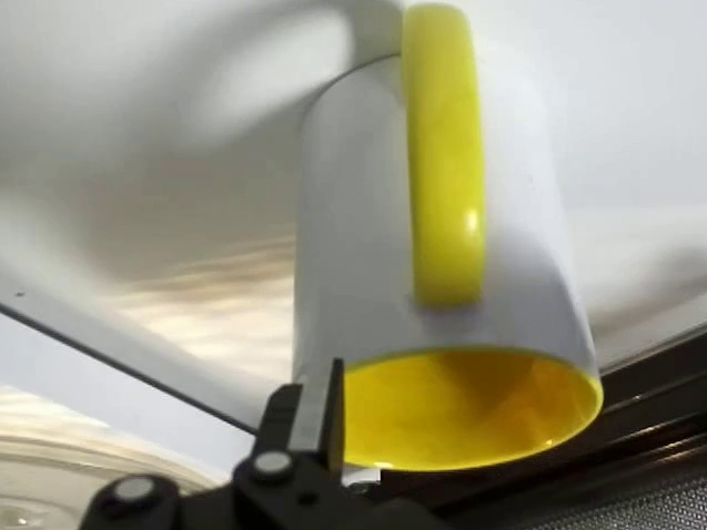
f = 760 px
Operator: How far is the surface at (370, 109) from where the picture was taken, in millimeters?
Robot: ~209 mm
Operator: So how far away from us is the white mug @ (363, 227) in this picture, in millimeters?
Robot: ~189 mm
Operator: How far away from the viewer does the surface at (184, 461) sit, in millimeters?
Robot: ~370 mm
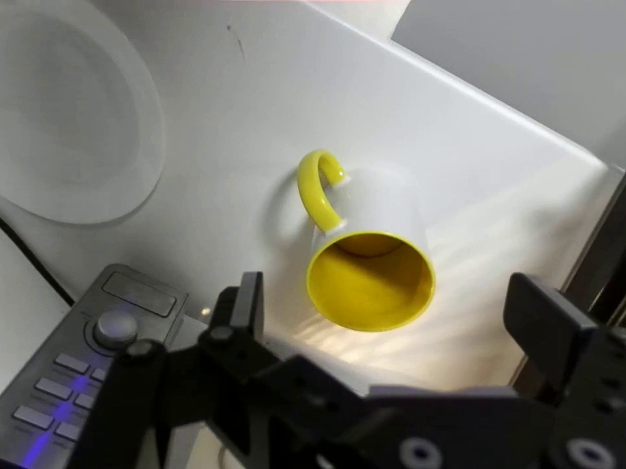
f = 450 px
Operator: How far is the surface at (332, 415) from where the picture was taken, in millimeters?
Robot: ~83 mm
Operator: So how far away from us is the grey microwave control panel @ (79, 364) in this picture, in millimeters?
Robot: ~311 mm
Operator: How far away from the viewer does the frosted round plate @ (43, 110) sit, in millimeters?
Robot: ~340 mm
